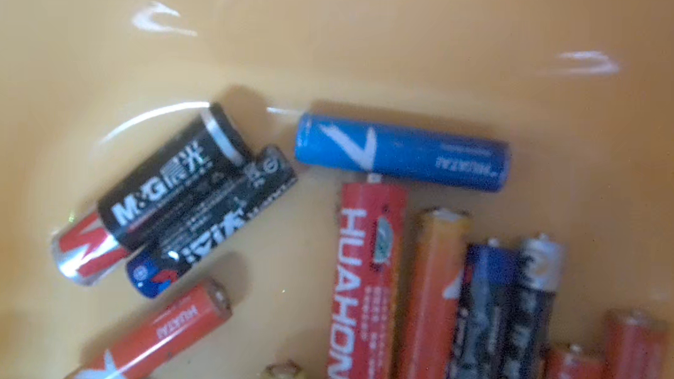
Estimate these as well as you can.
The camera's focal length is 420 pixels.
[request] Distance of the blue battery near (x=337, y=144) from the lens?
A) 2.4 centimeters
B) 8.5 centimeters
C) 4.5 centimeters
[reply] B) 8.5 centimeters
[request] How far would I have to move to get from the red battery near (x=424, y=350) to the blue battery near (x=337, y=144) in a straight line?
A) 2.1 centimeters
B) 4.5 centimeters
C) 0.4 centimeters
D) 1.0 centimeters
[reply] B) 4.5 centimeters
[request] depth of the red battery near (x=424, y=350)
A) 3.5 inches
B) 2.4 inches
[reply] A) 3.5 inches
